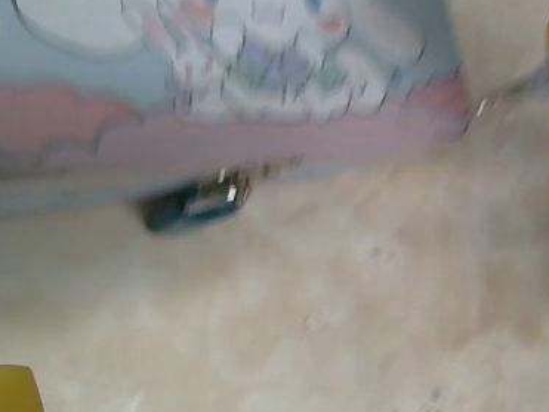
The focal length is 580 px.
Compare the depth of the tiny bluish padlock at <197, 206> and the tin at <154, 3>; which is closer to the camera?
the tin
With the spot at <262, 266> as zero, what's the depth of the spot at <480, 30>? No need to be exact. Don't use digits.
twelve centimetres
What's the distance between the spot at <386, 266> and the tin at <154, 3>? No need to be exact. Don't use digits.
seventeen centimetres
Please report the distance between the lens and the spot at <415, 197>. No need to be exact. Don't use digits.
twenty-nine centimetres
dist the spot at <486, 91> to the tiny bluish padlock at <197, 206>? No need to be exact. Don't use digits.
twenty-three centimetres
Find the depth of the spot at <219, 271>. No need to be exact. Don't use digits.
twenty-two centimetres
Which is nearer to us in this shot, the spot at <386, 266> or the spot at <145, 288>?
the spot at <145, 288>
